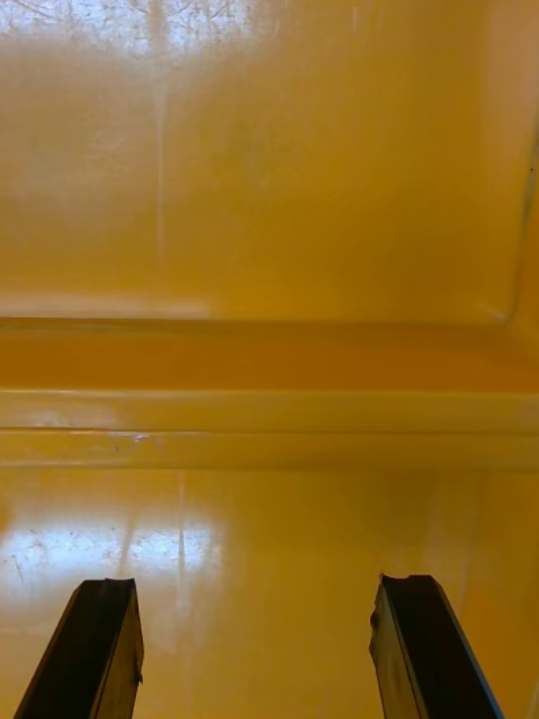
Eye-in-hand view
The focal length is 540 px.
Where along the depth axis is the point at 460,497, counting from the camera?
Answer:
10.5 inches
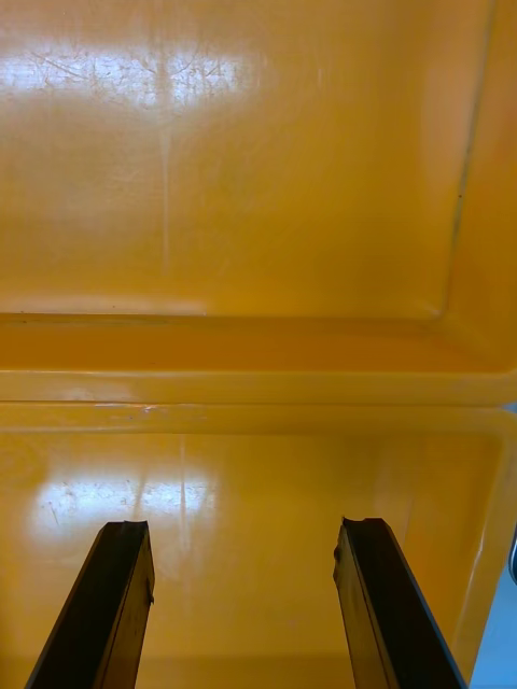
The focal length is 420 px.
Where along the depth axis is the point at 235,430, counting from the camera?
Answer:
7.2 inches
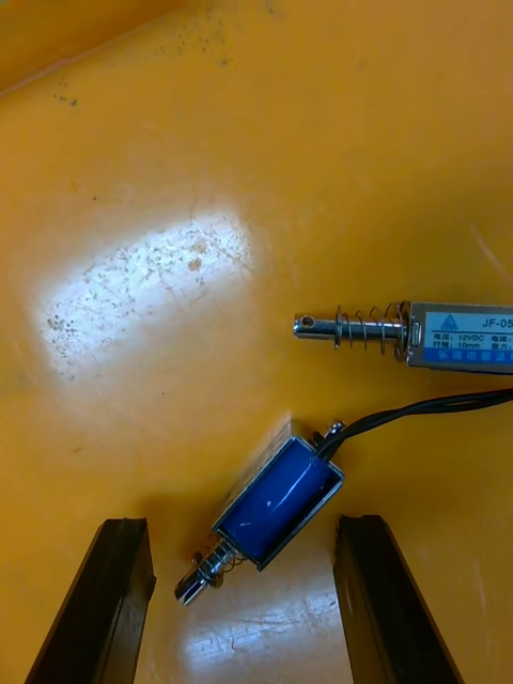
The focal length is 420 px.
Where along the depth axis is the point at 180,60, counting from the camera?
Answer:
3.9 inches
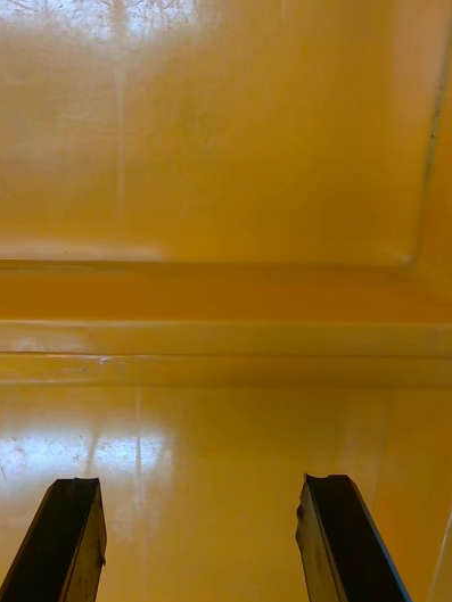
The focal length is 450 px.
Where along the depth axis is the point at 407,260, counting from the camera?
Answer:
9.3 inches
